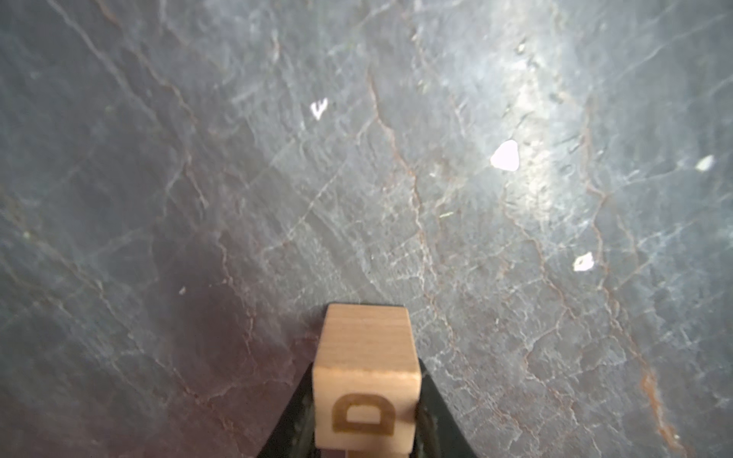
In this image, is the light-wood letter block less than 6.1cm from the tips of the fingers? yep
